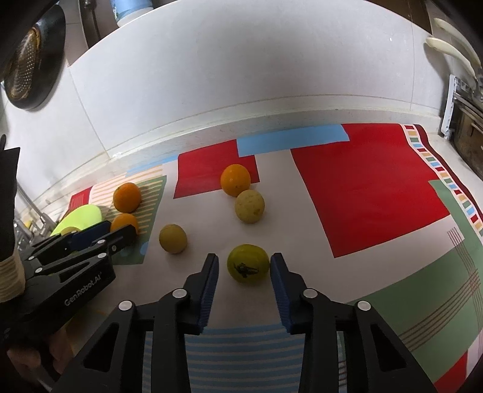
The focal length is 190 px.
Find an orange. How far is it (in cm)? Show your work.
Position in the image: (235, 180)
Edges: (221, 188), (247, 171)
Size in the image = sqrt((247 - 221)^2 + (188 - 171)^2) = 31 px
Real size: about 3.1 cm
Distance from the camera = focal length * real size / size in the image = 190 * 3.1 / 31 = 19.0 cm
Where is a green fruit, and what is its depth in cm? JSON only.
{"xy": [247, 262], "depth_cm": 11.6}
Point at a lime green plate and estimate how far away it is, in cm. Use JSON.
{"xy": [84, 216], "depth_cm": 21.1}
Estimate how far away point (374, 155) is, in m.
0.191
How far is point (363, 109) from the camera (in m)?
0.221
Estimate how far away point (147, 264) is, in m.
0.157
